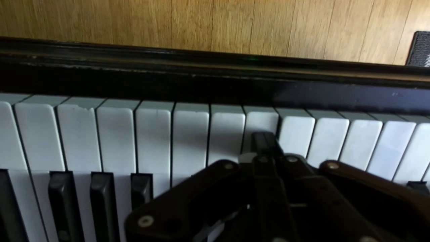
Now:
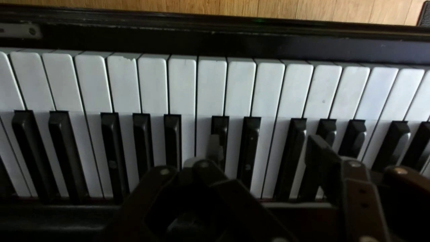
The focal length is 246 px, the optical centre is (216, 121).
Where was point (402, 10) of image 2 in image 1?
[394, 40]
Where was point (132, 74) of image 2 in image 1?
[90, 126]
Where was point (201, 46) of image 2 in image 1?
[179, 90]
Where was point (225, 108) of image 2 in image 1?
hidden
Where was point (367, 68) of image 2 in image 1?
[379, 122]
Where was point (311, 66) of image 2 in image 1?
[313, 118]
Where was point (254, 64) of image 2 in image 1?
[242, 115]
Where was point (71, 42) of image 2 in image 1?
[18, 83]
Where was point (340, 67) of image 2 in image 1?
[347, 120]
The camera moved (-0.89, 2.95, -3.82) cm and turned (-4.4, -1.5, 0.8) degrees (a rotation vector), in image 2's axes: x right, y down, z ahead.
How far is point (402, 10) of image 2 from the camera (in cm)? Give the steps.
Match in image 1: (394, 40)
Lens distortion: small
With the camera's turn undone = (394, 40) rotated by (4.4, 1.5, -0.8) degrees = (408, 14)
Shift in x = 408 - 402 = 6 px, too small to triangulate
Depth ~ 88.2 cm
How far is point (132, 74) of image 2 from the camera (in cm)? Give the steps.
Match in image 1: (90, 126)
Lens distortion: small
With the camera's turn undone = (90, 126) rotated by (4.4, 1.5, -0.8) degrees = (98, 109)
Shift in y = 109 - 74 = 35 px
Pixels from centre = 109 - 121 = -12 px
Depth = (focal length * move down - pixels from centre * move ahead) / shift = (246 * 2.95 - (-12) * (-3.82)) / 35 = (725.7 - 45.84) / 35 = 679.86 / 35 = 19.4 cm
